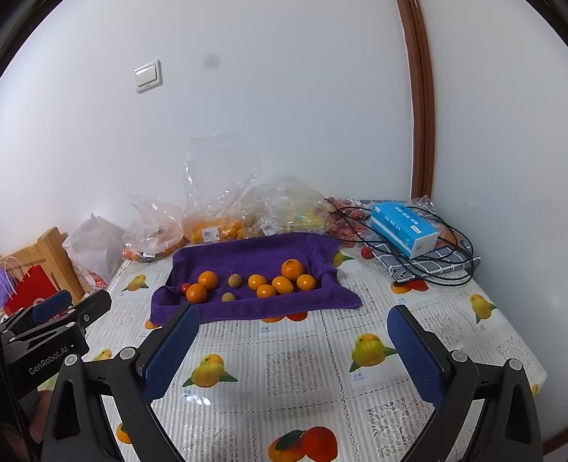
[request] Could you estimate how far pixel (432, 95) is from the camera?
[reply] 49.8 centimeters.
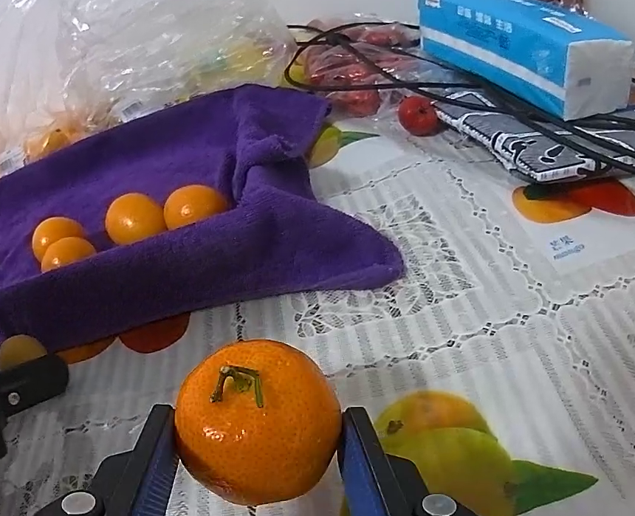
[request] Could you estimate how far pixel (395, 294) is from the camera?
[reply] 18.5 centimeters.
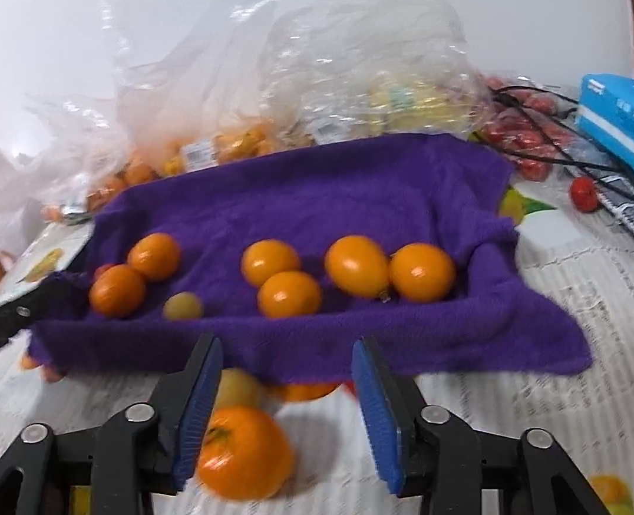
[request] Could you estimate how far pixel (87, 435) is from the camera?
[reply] 6.5 centimeters.
